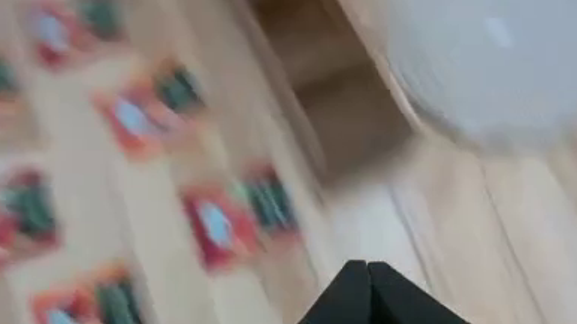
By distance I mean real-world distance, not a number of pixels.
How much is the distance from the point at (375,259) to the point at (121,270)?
~7.5 in.

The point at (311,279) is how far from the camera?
~14.1 in.

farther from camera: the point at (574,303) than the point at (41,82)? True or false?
False.

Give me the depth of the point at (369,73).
~14.6 in.

